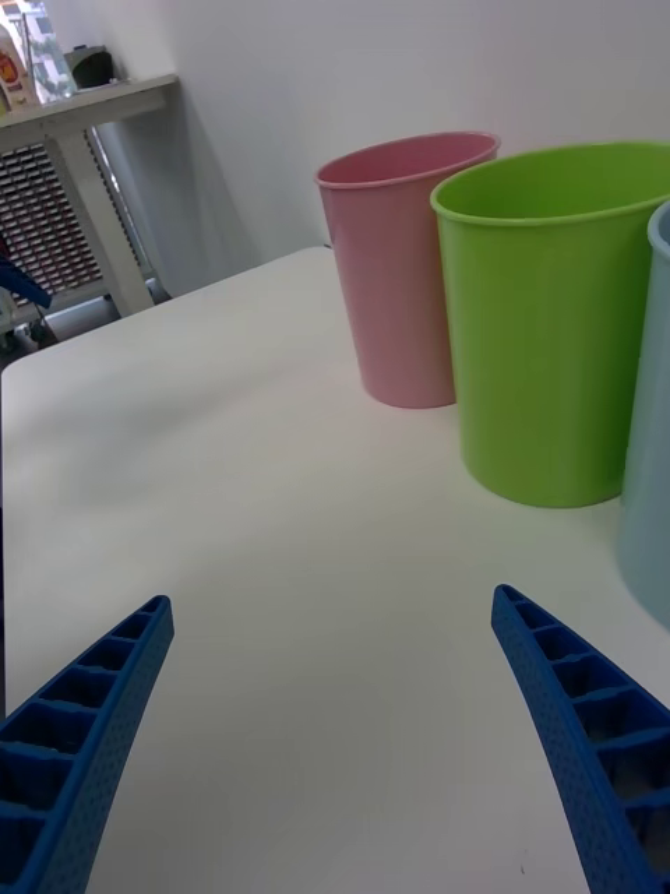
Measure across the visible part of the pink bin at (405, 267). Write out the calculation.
Physical span: about 25.2 cm
Edges: (367, 391), (411, 137)
Span in the image = sqrt((411 - 367)^2 + (391 - 137)^2) = 258 px
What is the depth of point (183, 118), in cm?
143.8
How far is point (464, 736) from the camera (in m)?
0.308
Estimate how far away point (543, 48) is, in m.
0.486
